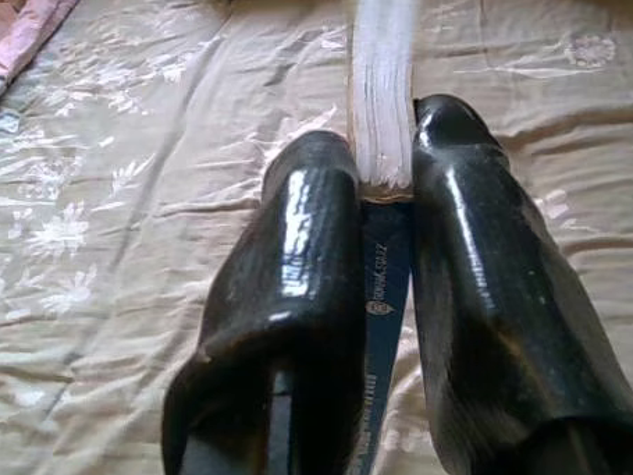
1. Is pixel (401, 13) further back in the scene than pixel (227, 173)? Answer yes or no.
No
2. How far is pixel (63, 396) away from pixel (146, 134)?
Around 37.2 cm
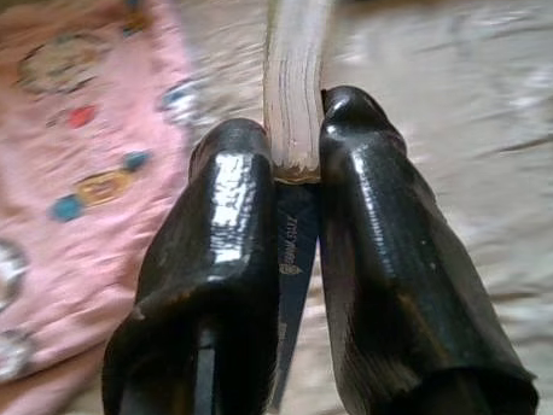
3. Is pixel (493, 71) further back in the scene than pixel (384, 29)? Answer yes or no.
No
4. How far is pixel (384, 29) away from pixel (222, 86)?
Around 31.2 cm
